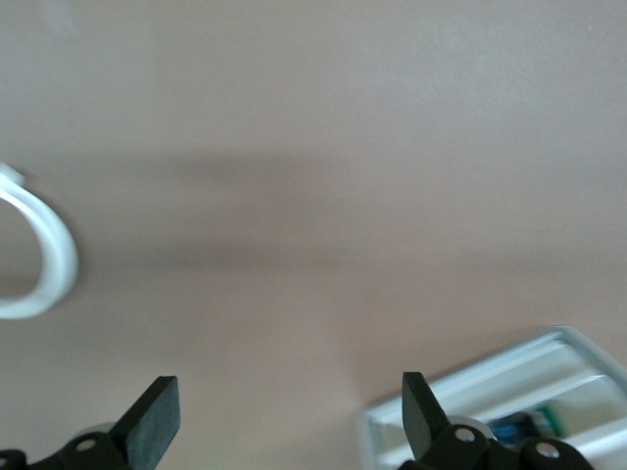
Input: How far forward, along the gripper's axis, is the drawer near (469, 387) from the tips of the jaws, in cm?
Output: 29 cm
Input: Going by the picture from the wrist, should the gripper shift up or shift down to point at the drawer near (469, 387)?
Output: down
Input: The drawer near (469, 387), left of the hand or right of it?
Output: right
